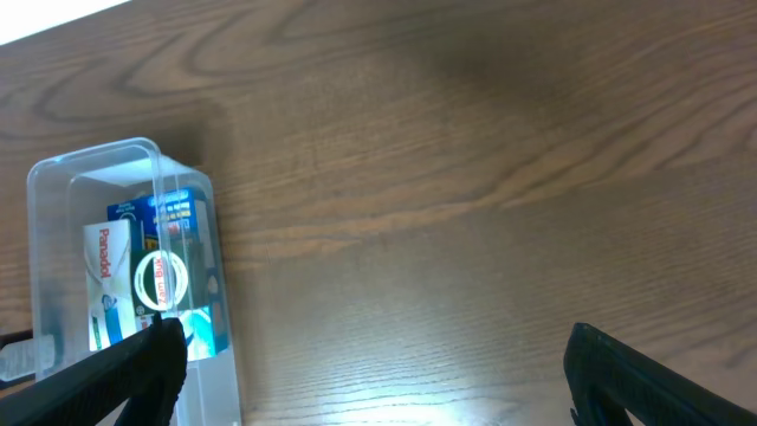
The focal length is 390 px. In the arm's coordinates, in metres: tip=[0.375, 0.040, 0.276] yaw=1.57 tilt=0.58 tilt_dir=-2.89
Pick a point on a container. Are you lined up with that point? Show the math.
Container: at (88, 179)
Spot straight below the gripper: (424, 284)
Offset right in the picture: about -0.331 m
Offset up in the picture: about 0.103 m
Picture right, in the arm's axes = (cos(yaw), sin(yaw)) = (cos(1.57), sin(1.57)) = (0.001, 1.000)
Picture up, in the arm's axes = (-sin(yaw), cos(yaw)) = (-1.000, 0.001)
Move = offset right * picture right + offset up * picture up = -0.331 * (0.001, 1.000) + 0.103 * (-1.000, 0.001) = (-0.103, -0.331) m
Goal = tip + move = (0.375, 0.040) + (-0.103, -0.331) = (0.272, -0.291) m
Length of the move = sqrt((-0.103)^2 + (-0.331)^2) = 0.347 m
Lined up (within 0.02 m)? 0.347 >= 0.02, so no
